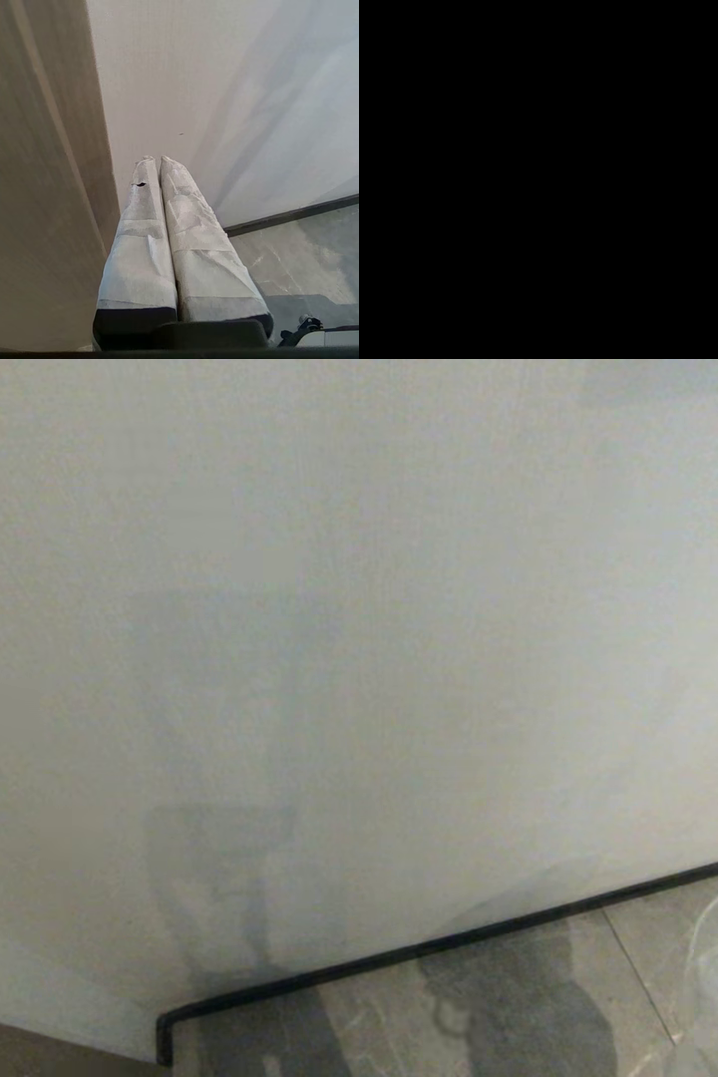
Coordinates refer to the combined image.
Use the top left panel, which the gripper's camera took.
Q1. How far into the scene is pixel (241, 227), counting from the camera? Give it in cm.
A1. 81.5 centimetres.

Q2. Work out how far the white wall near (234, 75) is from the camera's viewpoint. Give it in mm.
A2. 351 millimetres.

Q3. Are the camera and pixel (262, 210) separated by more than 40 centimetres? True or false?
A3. True.

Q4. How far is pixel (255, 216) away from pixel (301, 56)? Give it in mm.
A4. 479 millimetres.

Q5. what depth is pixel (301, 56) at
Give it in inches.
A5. 14.3 inches.

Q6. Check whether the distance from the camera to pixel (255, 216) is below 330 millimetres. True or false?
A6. False.

